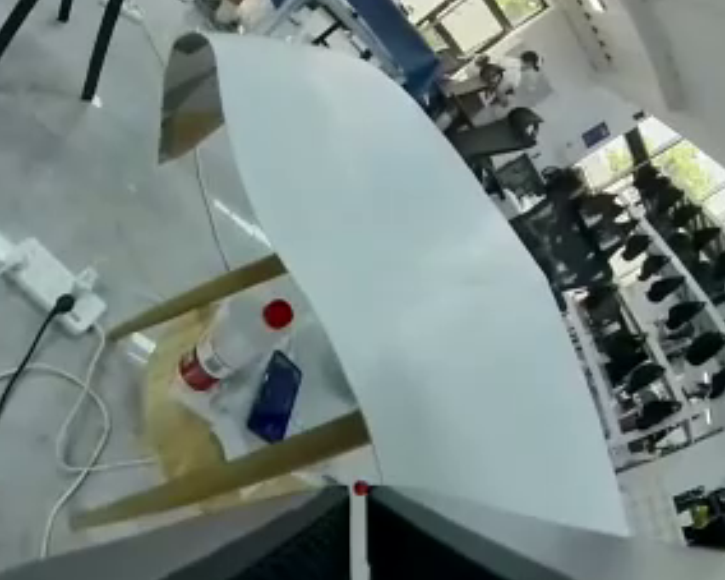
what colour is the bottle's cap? Red
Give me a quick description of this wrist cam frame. A tilted wide-angle view of a large, curved pale sheet or panel in a bright room, with a bottle, a dark phone-like object and a power strip on the left and rows of dark chairs on the right.
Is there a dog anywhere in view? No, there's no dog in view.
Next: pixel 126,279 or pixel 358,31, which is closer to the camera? pixel 126,279
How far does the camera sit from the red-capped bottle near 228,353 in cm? 44.4 cm
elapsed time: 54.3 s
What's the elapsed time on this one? The elapsed time is 54.3 s.
